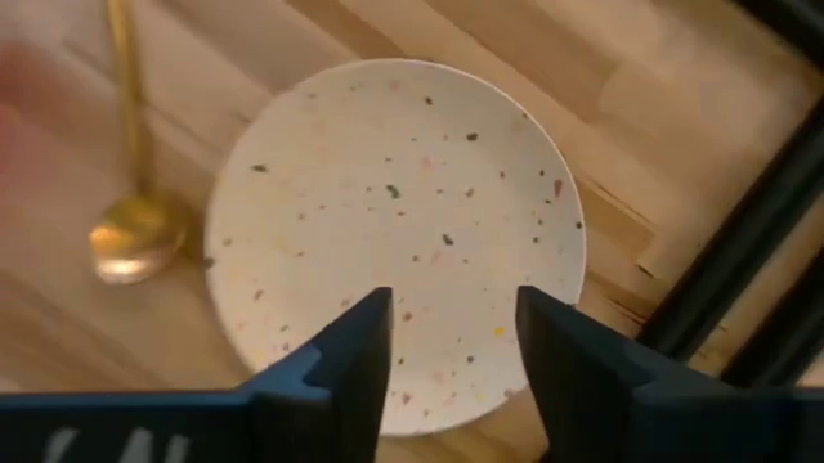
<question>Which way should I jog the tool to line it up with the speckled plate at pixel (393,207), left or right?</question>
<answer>Left.</answer>
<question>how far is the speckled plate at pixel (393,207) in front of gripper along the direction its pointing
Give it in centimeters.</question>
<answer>12.1 centimeters.</answer>
